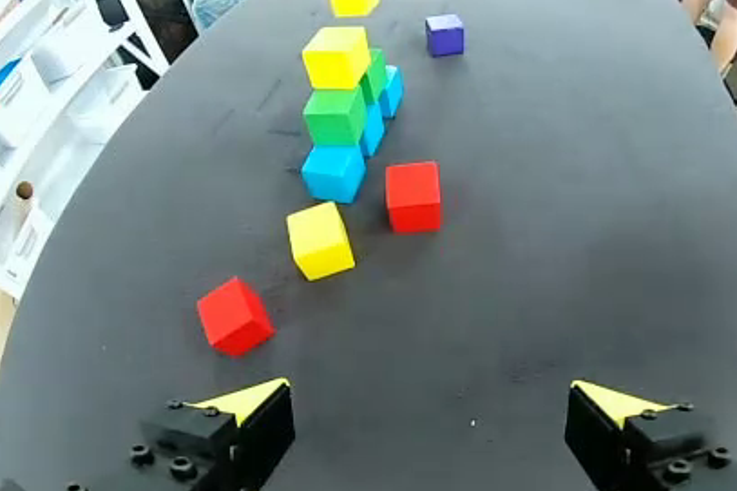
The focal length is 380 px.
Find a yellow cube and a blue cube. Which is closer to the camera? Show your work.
Yellow cube: pixel (321, 247), depth ≈ 20.6 cm
Blue cube: pixel (332, 171), depth ≈ 22.9 cm
Depths: 20.6 < 22.9
Answer: yellow cube
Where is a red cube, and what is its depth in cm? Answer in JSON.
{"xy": [236, 321], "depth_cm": 18.7}
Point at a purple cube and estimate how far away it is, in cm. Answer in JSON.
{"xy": [444, 29], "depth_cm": 30.5}
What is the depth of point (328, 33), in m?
0.208
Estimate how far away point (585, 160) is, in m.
0.261
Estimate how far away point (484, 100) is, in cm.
29.6
